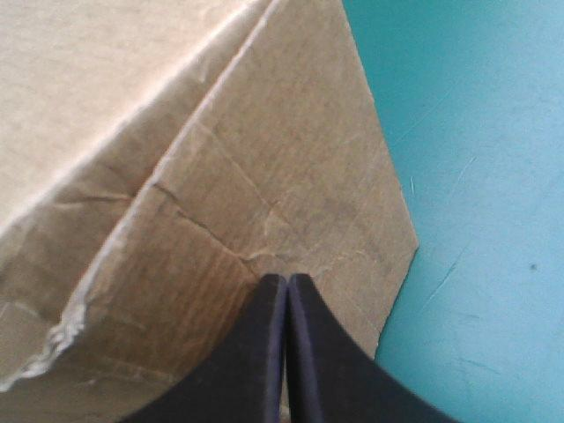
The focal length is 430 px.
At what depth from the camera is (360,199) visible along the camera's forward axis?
0.522 feet

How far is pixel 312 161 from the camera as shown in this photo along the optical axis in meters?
0.125

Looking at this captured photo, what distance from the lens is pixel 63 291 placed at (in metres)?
0.075

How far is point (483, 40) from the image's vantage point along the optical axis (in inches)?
10.72

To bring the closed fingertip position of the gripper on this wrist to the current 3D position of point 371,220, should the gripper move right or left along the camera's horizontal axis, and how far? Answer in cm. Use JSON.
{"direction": "right", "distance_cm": 3.5}

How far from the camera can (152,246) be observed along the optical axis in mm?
86

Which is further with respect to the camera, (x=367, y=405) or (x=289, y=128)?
(x=289, y=128)

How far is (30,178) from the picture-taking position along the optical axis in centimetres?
7.3

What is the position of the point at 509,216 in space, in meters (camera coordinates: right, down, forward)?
(0.119, 0.013, 0.228)

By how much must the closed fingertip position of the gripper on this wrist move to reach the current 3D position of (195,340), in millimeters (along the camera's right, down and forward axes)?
(-22, 4, -18)

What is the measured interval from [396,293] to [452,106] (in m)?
0.119

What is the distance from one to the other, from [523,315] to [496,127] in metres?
0.103

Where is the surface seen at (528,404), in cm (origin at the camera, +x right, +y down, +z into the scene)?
(11.0, 9.5, 19.4)

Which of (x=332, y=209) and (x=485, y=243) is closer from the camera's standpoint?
(x=332, y=209)

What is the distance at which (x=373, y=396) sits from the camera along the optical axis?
6.6 cm

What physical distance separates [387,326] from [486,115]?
133 millimetres

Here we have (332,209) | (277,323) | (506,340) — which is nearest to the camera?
(277,323)

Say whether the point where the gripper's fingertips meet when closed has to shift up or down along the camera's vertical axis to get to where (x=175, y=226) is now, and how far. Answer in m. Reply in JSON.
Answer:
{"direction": "up", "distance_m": 0.025}

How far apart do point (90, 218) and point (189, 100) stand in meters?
0.028

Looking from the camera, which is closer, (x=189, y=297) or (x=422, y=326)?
(x=189, y=297)

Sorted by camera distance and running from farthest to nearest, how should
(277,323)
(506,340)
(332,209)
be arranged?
(506,340), (332,209), (277,323)

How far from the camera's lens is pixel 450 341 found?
0.710ft

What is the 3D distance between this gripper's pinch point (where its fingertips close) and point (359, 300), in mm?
75

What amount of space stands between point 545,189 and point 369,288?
0.111 metres

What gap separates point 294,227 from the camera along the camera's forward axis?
0.128m

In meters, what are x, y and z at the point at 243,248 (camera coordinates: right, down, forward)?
(-0.009, 0.014, 0.110)

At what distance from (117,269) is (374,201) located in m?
0.112
